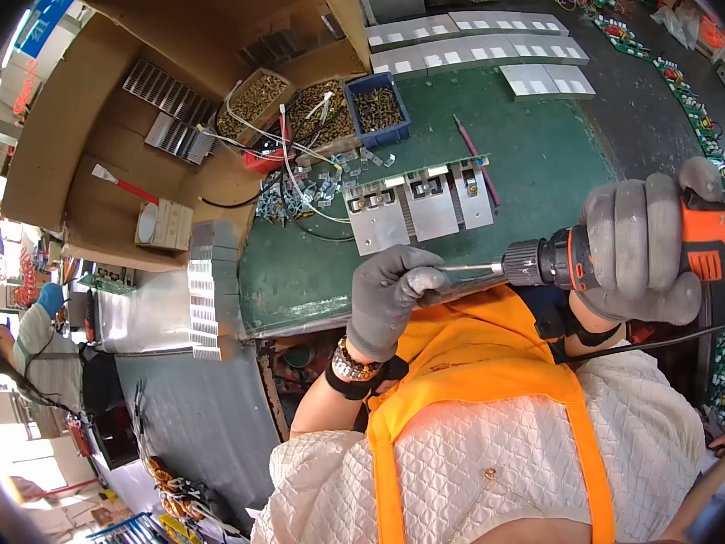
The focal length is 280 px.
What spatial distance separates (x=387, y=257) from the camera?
260 millimetres

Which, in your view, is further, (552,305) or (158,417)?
(158,417)

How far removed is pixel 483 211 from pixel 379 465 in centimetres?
31.1

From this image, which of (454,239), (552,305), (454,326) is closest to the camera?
(552,305)

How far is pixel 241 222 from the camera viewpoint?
0.527 meters

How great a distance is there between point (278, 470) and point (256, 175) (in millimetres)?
525

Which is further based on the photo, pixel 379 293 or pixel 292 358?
pixel 292 358

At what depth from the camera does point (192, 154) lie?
54.0 centimetres

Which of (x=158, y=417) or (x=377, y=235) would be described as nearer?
(x=377, y=235)

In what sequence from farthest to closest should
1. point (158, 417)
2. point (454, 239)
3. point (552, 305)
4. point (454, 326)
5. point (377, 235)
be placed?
point (158, 417)
point (454, 326)
point (454, 239)
point (377, 235)
point (552, 305)

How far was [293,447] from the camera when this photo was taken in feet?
0.959

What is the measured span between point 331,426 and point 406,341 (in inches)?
10.58

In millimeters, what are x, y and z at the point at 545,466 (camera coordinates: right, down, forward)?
(133, 147, 135)

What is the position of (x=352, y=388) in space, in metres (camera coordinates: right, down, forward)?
(-0.013, 0.145, 0.326)

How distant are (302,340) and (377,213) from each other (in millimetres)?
497

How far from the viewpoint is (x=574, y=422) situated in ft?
0.510

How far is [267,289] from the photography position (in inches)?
19.81

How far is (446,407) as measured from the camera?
229 millimetres

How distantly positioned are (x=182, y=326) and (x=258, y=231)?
1.096 feet

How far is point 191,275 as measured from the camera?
0.489m

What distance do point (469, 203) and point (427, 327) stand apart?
32.4cm

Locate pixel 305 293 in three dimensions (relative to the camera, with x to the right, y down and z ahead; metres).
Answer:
(-0.101, 0.037, 0.483)

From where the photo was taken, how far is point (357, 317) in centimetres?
28.0
